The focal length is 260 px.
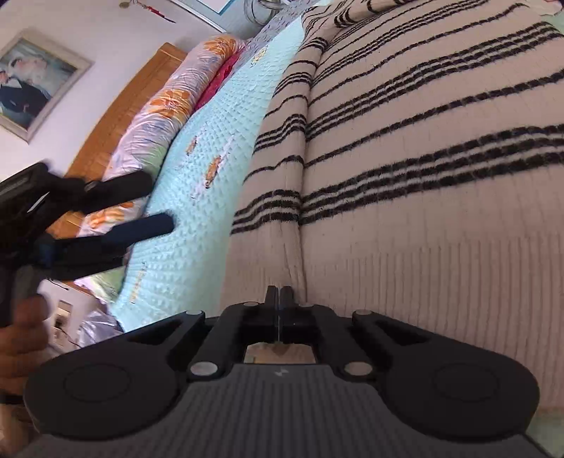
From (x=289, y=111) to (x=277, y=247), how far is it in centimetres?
13.8

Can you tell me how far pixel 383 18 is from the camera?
0.668 feet

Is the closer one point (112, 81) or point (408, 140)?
point (408, 140)

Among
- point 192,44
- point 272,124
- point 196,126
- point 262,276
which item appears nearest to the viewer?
point 262,276

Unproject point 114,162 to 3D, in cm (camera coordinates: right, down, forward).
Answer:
(-70.9, -28.5, 91.2)

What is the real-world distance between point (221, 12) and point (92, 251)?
2.730 meters

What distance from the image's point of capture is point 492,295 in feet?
0.237

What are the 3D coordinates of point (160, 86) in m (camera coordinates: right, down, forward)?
(-0.833, -0.968, 1.438)

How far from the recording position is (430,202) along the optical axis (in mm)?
107

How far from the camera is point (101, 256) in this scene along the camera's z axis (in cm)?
17.0

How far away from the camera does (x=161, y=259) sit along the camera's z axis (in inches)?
18.95

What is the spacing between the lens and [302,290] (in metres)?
0.141

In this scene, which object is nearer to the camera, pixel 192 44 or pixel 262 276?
pixel 262 276

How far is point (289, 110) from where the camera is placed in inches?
9.10

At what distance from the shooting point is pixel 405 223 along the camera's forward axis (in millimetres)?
115

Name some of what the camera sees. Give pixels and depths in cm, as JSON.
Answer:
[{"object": "mint quilted bedspread", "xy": [208, 225], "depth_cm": 35.1}]

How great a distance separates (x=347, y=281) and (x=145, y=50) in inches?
90.44
